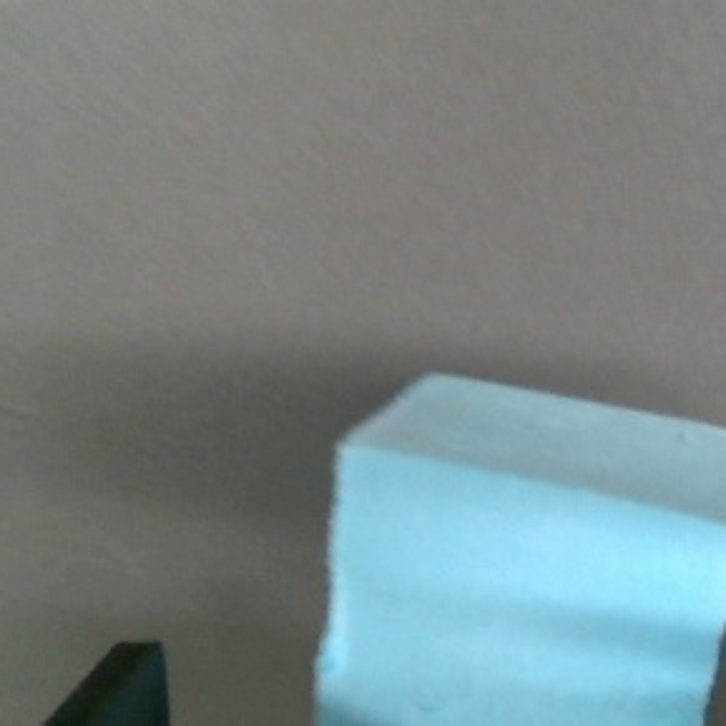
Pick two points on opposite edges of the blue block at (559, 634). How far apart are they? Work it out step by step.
Physical size ≈ 5.4 cm
Edges: (332, 589), (713, 665)
Size in the image = √((713 - 332)² + (665 - 589)²) = 389 px
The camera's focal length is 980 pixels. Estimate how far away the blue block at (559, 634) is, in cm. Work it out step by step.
Distance = focal length · physical size / size in the image = 980 · 5.4 / 389 = 13.6 cm
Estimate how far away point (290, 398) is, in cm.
20.2
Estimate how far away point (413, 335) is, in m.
0.20
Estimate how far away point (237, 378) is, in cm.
20.3
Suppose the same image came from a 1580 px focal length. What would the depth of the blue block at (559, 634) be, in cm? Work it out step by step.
Distance = focal length · physical size / size in the image = 1580 · 5.4 / 389 = 21.9 cm
